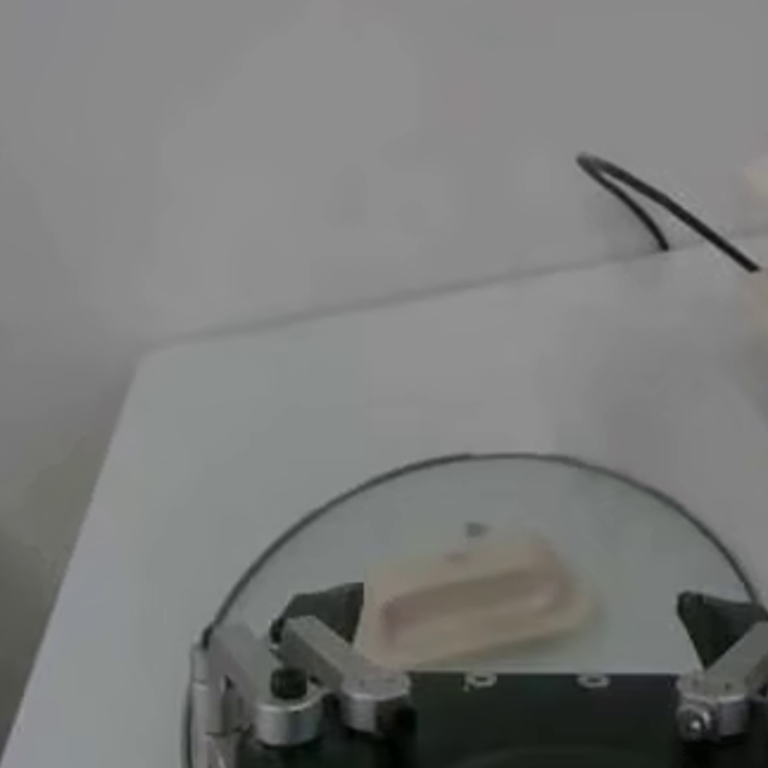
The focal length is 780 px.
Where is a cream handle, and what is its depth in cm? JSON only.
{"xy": [476, 588], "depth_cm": 34.6}
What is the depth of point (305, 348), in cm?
61.9
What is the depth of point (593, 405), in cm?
52.8
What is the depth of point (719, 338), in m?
0.576
